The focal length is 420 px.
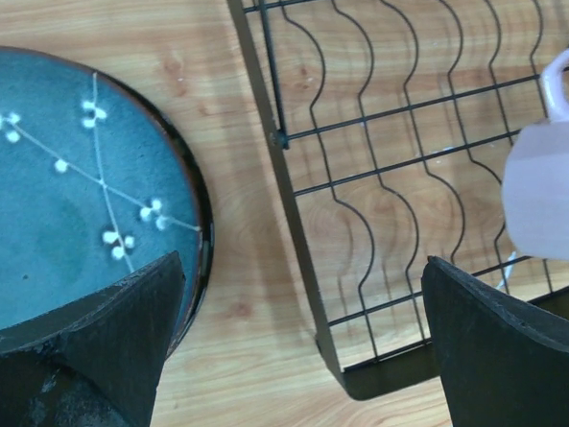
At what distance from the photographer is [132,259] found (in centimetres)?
24.2

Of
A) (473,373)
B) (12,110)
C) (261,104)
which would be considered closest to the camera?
(473,373)

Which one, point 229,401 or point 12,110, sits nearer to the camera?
point 12,110

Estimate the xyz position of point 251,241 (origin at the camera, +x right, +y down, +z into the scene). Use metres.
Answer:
(-0.023, 0.020, 0.294)

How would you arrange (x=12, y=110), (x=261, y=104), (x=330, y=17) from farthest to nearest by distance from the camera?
(x=330, y=17) > (x=261, y=104) > (x=12, y=110)

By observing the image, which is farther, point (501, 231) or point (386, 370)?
point (501, 231)

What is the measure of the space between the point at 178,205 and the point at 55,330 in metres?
0.158

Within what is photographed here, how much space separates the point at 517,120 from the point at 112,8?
313 mm

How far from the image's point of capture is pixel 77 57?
286 mm

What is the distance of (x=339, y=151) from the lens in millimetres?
304

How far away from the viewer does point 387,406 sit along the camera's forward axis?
300mm

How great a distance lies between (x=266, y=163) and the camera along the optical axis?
0.298 m

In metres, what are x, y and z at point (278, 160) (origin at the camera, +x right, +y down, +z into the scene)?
(-0.003, -0.031, 0.248)

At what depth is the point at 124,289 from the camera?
10.7cm

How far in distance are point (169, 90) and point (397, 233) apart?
0.634 feet

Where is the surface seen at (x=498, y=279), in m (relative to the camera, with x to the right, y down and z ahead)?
(0.167, 0.052, 0.314)

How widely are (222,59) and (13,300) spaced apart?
0.200 meters

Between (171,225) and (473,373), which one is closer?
(473,373)

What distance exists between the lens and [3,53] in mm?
229

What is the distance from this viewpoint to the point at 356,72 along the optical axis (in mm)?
309

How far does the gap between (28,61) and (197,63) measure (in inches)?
4.08

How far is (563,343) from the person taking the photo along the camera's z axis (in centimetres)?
7.4

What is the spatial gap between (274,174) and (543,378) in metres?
0.217
